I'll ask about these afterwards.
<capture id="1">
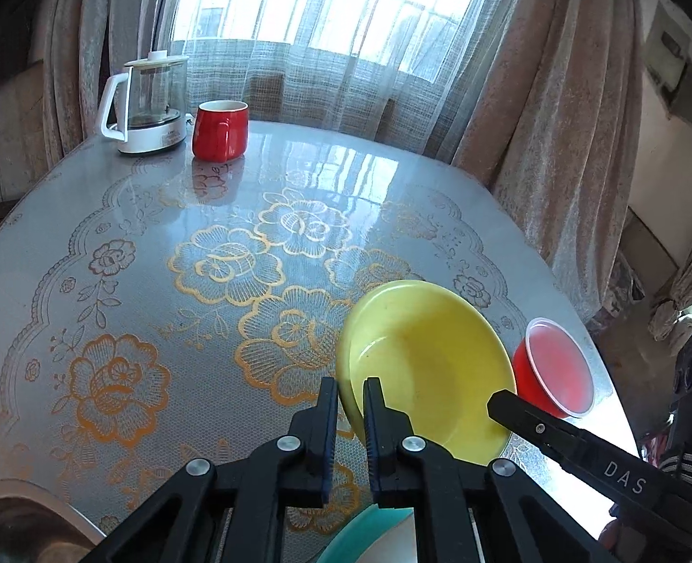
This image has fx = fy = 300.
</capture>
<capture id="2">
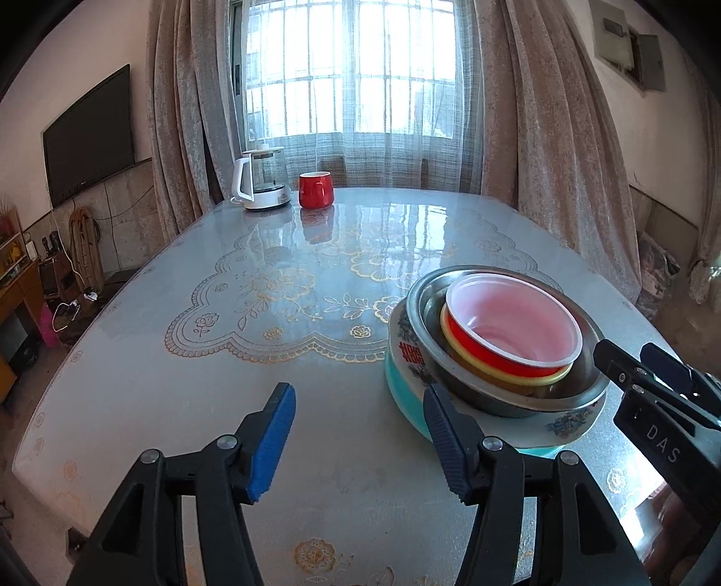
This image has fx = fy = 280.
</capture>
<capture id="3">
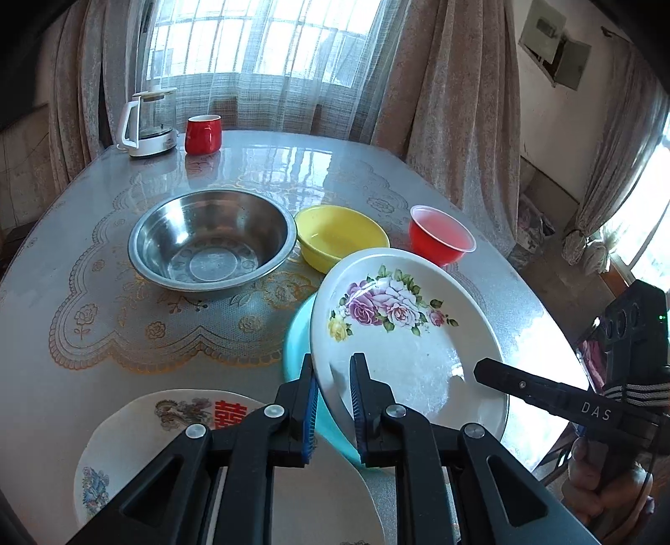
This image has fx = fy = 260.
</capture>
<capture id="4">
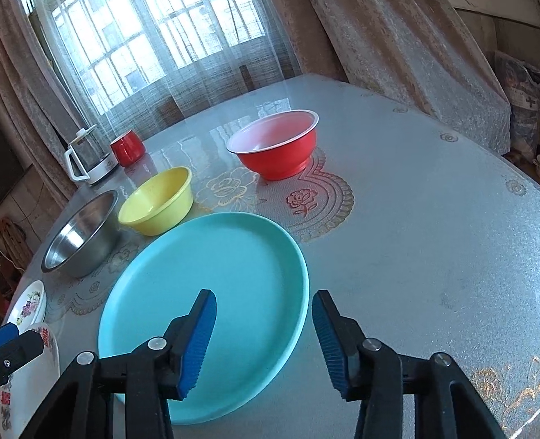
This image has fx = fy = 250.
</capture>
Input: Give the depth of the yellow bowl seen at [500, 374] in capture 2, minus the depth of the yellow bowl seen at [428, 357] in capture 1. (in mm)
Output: -30 millimeters.
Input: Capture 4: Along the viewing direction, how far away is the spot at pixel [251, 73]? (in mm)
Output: 986 millimeters.
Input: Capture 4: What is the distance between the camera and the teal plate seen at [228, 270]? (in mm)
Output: 215 millimeters.
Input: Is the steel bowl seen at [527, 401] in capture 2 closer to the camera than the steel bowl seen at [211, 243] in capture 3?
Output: Yes.
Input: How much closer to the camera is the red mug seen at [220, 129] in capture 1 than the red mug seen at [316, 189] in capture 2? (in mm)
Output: 258 millimeters.
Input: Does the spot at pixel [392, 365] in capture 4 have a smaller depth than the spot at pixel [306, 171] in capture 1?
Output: Yes.
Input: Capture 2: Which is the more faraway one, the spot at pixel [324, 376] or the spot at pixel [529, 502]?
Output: The spot at pixel [324, 376].
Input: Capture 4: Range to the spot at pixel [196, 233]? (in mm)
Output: 265 millimeters.
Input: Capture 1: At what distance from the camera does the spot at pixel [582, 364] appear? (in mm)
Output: 239 millimeters.
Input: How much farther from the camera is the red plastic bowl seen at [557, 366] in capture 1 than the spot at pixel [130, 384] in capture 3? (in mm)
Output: 109 millimeters.
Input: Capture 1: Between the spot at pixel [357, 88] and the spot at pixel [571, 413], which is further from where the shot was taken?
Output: The spot at pixel [357, 88].
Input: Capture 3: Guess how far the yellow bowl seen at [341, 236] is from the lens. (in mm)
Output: 339 millimeters.
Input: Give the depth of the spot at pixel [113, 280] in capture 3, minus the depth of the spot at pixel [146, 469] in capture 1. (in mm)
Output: 84 millimeters.
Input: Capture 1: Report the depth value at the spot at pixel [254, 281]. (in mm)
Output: 260 millimeters.
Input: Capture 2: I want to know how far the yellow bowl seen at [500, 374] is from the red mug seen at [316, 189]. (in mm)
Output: 601 millimeters.
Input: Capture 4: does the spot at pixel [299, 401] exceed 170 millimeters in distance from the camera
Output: No.
